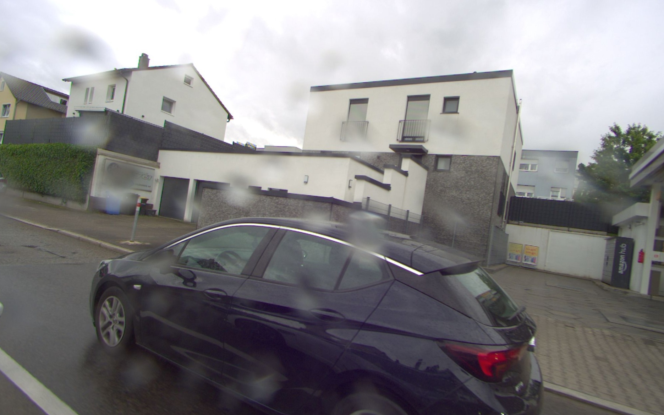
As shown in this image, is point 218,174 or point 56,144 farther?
point 56,144

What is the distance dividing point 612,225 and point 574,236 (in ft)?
6.13

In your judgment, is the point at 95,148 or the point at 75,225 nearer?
the point at 75,225

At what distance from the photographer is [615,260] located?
49.6 feet

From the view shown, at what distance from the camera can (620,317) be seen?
800cm

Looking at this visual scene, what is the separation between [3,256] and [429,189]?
14731mm

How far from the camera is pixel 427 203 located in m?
16.5

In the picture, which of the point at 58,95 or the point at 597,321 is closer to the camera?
the point at 597,321

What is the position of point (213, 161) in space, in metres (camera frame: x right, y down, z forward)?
(-5.73, -2.12, 16.97)

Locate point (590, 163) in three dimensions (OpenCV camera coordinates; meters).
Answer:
(19.43, -3.16, 26.41)

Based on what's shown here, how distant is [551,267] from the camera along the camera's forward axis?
20.0 m

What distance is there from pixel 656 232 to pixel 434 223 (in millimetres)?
8160

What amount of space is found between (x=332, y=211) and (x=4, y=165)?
23.5 meters

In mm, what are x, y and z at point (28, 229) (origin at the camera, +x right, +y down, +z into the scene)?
(-8614, 600, 9934)

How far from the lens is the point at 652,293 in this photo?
43.3ft

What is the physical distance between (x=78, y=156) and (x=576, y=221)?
1037 inches

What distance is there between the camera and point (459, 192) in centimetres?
1578

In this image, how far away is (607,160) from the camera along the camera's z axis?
23210mm

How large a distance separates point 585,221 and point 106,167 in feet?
82.7

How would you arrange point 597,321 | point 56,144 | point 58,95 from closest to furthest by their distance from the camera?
point 597,321
point 56,144
point 58,95

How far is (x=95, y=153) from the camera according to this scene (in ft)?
55.0

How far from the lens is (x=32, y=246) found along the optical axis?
25.5ft

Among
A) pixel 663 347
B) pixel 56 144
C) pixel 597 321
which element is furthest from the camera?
pixel 56 144
